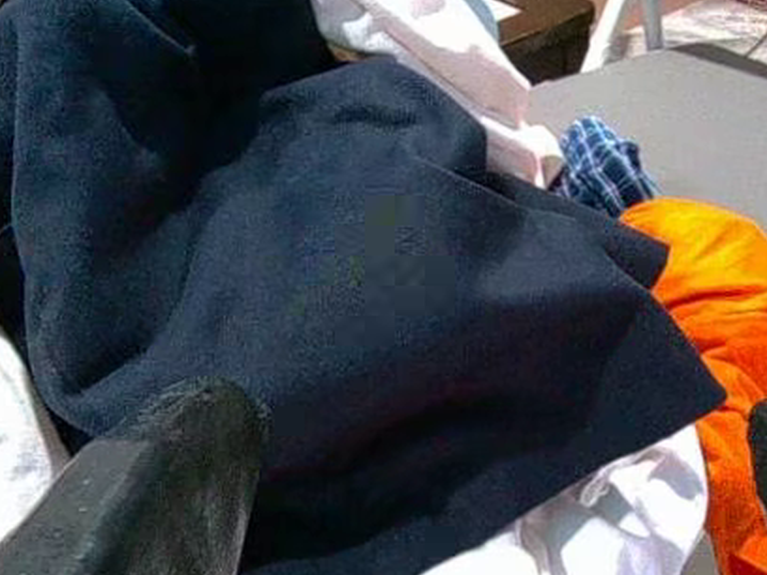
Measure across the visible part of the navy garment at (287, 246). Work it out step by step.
True span ≈ 15.5 cm
Endpoints: (51, 410), (473, 118)
Apparent span = √((473 - 51)² + (410 - 118)²) = 513 px
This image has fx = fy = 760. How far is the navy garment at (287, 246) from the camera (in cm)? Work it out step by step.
Distance = focal length · true span / apparent span = 760 · 15.5 / 513 = 23.0 cm
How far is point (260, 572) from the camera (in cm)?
23.1
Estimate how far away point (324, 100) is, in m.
0.253
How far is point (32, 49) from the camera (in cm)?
21.3
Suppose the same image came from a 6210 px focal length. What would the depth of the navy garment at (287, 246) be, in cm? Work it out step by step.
Distance = focal length · true span / apparent span = 6210 · 15.5 / 513 = 187.6 cm
